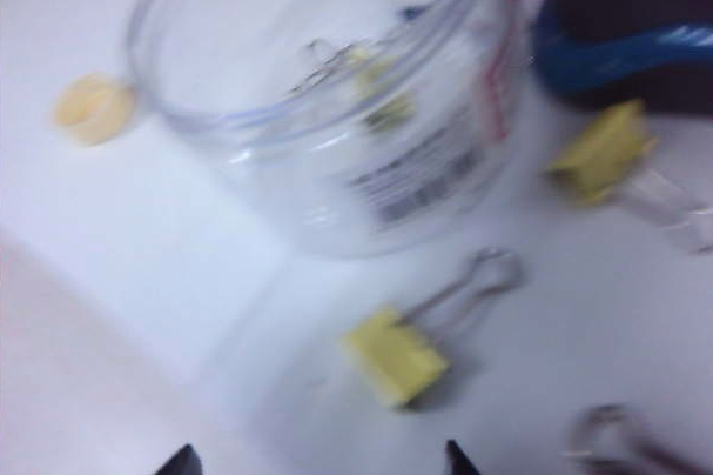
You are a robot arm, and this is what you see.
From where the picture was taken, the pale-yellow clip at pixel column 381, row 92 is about 0.120 m away.
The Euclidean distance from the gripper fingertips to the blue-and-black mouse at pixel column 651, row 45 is 0.122 m.
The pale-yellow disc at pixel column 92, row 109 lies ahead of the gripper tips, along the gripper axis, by 0.179 m.
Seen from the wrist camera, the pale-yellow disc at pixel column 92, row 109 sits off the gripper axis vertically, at 0.004 m up.
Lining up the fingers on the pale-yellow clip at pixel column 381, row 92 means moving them 0.009 m to the right and 0.048 m up.
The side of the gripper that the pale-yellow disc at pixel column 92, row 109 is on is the left.
